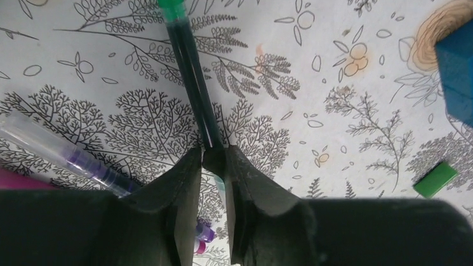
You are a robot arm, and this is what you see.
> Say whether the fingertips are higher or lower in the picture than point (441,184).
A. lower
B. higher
B
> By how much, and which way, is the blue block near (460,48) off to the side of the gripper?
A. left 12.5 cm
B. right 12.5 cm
B
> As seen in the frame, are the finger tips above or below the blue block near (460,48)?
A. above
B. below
B
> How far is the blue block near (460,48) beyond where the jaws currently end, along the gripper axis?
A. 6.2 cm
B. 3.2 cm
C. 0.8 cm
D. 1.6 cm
B
